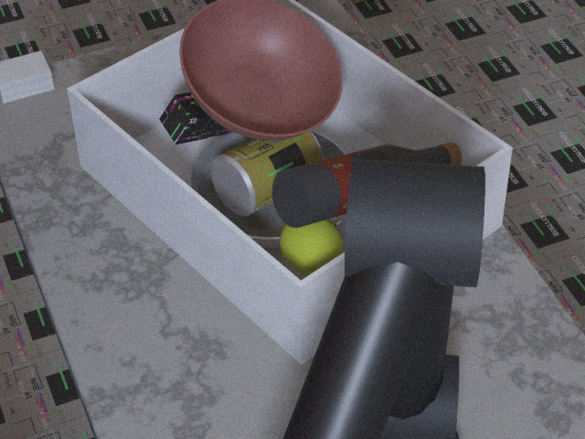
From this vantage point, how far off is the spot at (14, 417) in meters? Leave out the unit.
2.29
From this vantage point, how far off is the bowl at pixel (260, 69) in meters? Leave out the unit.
1.54
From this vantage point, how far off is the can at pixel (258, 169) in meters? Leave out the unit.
1.45
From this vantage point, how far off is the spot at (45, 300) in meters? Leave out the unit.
1.45
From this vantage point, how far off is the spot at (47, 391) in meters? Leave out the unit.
2.33
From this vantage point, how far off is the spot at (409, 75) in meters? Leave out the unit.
2.93
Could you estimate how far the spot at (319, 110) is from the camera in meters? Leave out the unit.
1.50
